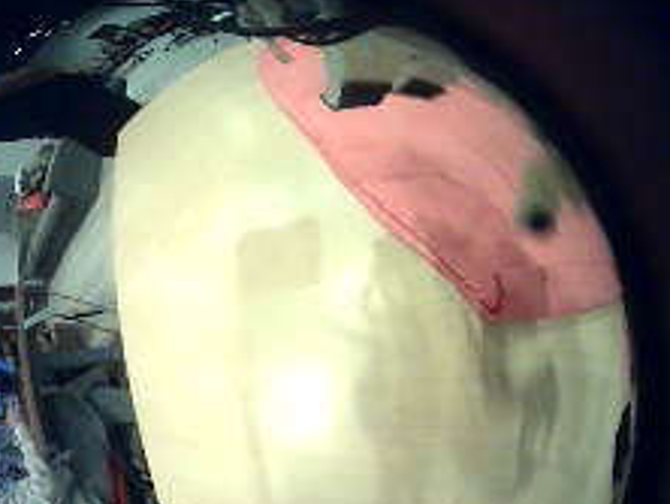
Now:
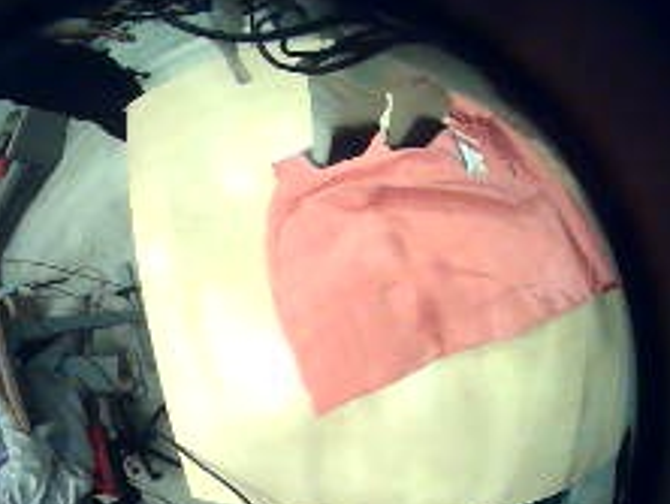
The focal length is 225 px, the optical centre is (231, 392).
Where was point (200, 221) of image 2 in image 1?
[163, 242]
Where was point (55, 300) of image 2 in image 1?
[94, 331]
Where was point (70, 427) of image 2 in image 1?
[92, 456]
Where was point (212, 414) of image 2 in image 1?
[185, 477]
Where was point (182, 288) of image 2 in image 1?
[149, 323]
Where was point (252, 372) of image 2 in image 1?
[222, 432]
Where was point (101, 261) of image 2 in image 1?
hidden
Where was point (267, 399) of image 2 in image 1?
[242, 470]
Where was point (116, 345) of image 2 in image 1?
hidden
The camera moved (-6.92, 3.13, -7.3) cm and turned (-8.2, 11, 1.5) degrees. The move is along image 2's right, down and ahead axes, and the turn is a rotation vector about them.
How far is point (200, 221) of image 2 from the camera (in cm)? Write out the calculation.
In image 1: (163, 242)
Lens distortion: too large to triangulate
Depth by eye ≈ 22.9 cm
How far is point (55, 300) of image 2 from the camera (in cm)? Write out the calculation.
In image 1: (94, 331)
Lens distortion: too large to triangulate
Depth by eye ≈ 155.3 cm
